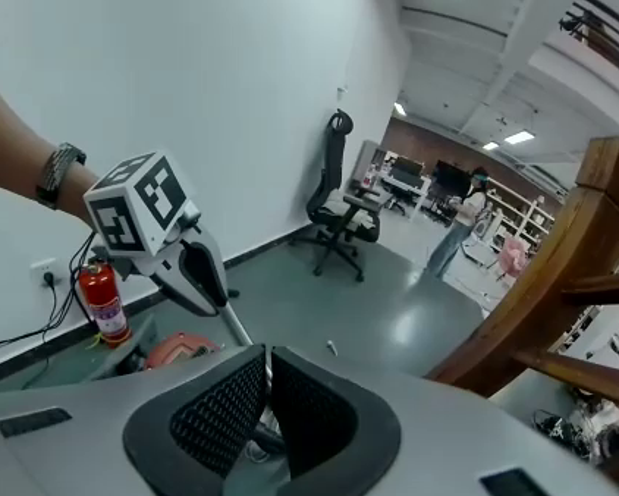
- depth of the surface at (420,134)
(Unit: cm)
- 542.9 cm
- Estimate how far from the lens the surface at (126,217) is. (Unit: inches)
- 5.5 in
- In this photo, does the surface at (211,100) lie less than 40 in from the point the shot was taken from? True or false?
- true
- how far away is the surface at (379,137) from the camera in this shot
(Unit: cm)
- 279.9 cm
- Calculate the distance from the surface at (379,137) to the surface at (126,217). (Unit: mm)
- 3228 mm
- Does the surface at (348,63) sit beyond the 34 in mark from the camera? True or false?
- true
